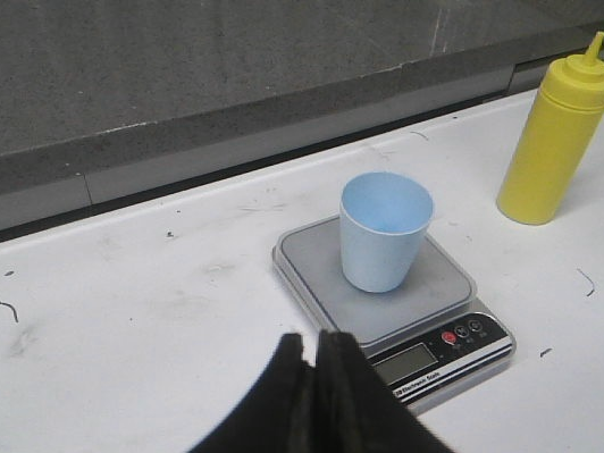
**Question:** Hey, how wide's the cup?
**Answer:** 6.5 cm

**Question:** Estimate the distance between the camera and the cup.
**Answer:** 47.7 cm

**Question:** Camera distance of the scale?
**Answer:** 46.7 cm

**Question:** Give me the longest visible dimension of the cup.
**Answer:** 9.9 cm

